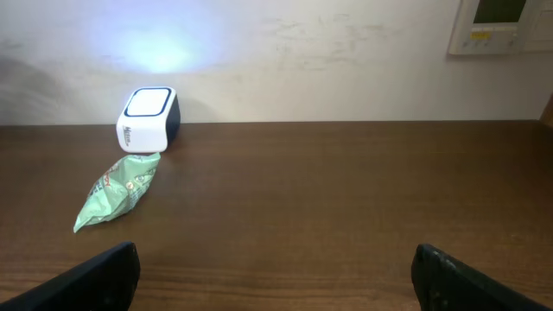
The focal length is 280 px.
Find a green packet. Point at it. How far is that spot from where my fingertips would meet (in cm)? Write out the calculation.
Where the fingertips would meet: pixel (273, 257), depth: about 9.5 cm
Green packet: pixel (119, 188), depth: about 35.3 cm
Ahead = object depth - fingertip depth = 35.3 - 9.5 = 25.8 cm
Right of the fingertips: about -19.5 cm
Down from the fingertips: about 0.9 cm
Distance = sqrt(ahead^2 + right^2 + down^2) = sqrt(25.8^2 + (-19.5)^2 + 0.9^2) = 32.4 cm
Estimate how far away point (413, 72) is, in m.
0.579
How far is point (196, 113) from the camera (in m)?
0.631
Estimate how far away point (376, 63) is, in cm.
57.1
